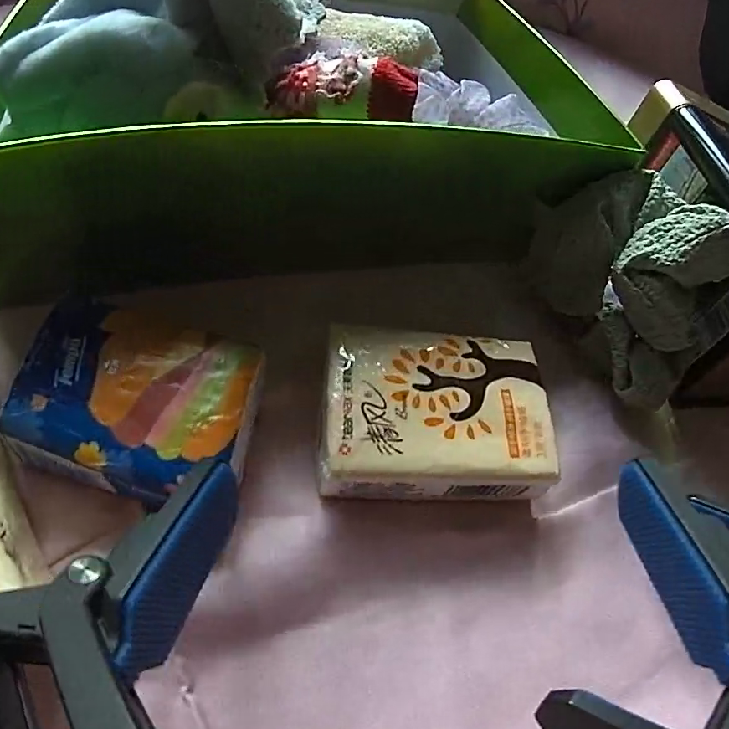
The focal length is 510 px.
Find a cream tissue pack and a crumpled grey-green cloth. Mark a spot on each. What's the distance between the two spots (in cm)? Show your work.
Cream tissue pack: pixel (432, 420), depth: about 14.8 cm
Crumpled grey-green cloth: pixel (649, 286), depth: about 18.1 cm
Gap across the image: about 9.2 cm
Depth gap = 18.1 - 14.8 = 3.3 cm
Straight-line distance = sqrt(gap across the image^2 + depth gap^2) = sqrt(9.2^2 + 3.3^2) = 9.8 cm
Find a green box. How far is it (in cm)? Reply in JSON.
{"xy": [264, 193], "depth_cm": 15.3}
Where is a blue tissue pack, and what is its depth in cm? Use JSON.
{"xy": [130, 395], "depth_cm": 11.9}
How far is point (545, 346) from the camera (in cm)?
21.4
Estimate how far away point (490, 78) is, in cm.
28.9
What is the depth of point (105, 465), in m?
0.108
